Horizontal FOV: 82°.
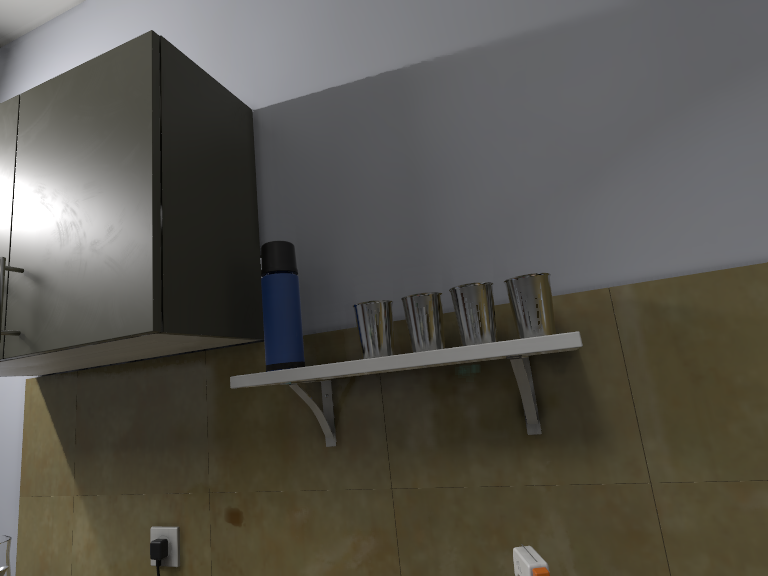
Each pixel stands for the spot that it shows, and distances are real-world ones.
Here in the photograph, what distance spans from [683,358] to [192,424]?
3.385ft

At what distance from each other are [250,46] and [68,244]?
702 mm

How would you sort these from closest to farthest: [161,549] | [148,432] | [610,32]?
1. [610,32]
2. [161,549]
3. [148,432]

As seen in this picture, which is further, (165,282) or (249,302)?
(249,302)

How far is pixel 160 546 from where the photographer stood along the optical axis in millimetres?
1010

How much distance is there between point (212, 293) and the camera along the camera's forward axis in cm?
90.1

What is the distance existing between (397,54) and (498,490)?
94.6 cm

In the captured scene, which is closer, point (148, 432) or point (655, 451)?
point (655, 451)

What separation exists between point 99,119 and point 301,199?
429mm

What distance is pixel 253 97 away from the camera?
3.822 feet

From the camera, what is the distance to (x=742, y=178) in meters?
0.744

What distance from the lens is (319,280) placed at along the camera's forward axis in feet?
3.314

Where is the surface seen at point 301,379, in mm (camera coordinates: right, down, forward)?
(-142, 157, 764)

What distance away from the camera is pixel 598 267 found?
2.637ft

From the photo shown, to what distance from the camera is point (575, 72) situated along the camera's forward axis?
2.859 feet

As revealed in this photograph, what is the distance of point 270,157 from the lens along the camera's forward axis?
1115 millimetres

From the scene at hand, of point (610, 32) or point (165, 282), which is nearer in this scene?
point (165, 282)

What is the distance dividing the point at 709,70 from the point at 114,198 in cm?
110.6

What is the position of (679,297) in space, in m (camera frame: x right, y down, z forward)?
(0.495, 0.016, 0.745)

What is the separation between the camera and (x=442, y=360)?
2.233 feet

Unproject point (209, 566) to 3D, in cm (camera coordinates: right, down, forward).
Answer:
(-39.0, 62.2, 99.3)

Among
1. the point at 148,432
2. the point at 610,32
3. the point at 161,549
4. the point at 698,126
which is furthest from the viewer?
the point at 148,432

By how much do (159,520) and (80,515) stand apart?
0.271 meters
